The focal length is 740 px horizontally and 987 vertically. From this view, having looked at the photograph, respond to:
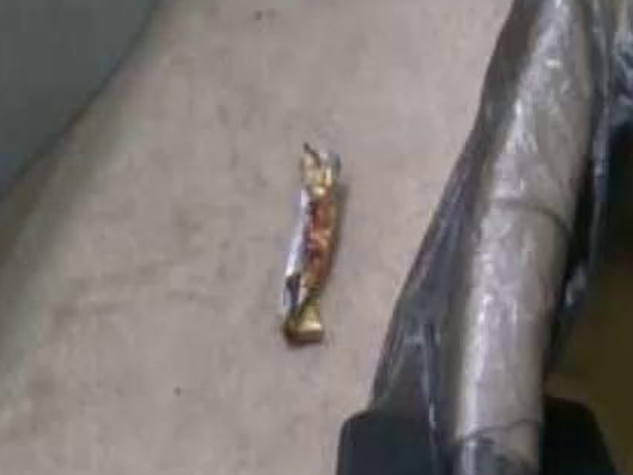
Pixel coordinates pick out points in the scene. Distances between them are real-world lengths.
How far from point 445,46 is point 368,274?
34.0 centimetres

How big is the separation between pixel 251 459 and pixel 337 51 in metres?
0.504

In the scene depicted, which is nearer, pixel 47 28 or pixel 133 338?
pixel 133 338

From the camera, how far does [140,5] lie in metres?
1.090

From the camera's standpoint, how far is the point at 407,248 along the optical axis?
72.9 cm

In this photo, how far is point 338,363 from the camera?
0.648 m

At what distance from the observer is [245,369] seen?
2.197 ft

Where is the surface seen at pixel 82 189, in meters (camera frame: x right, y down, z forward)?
(-0.258, -0.037, 0.873)

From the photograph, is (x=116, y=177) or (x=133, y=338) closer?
(x=133, y=338)

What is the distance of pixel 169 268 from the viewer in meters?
0.770

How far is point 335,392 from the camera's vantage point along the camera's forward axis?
0.626m

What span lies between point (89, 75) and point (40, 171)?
128 millimetres

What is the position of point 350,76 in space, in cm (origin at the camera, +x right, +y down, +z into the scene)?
(4.5, -14.6, 94.9)

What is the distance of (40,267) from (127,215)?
97 mm

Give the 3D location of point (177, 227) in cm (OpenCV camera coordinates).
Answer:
(-14.4, -0.6, 81.1)

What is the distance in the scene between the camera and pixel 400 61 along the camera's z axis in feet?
3.121

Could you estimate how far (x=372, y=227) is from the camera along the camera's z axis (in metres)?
0.760

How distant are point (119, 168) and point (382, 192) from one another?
0.309 m

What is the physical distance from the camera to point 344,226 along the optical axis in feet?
2.526

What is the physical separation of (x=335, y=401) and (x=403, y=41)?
0.473 meters
